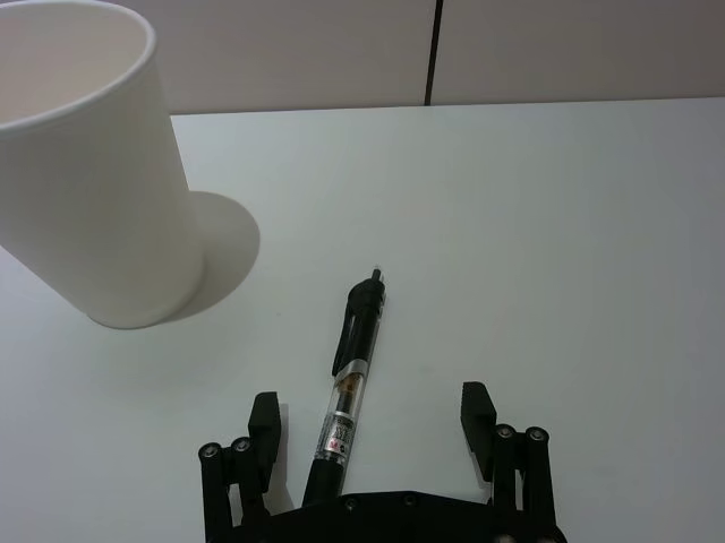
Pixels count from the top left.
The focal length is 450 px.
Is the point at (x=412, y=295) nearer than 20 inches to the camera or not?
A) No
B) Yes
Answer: B)
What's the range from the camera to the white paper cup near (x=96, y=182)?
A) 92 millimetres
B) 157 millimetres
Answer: B)
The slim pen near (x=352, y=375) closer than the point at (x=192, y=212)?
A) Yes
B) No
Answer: A)
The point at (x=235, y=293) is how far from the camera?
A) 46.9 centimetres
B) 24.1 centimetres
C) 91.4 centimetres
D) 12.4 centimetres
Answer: B)
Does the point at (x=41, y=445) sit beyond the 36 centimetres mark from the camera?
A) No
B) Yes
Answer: A)
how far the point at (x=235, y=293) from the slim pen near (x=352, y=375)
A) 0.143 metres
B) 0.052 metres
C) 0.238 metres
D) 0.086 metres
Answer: D)
